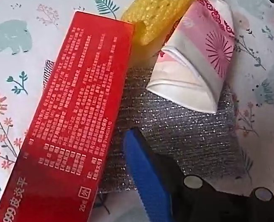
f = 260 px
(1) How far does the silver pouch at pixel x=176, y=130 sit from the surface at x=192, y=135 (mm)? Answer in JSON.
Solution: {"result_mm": 12}
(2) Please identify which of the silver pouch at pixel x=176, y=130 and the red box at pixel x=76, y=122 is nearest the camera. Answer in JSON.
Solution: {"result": "red box"}
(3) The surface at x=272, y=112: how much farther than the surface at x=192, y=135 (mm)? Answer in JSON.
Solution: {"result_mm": 30}
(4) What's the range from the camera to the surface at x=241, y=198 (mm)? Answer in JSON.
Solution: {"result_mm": 89}
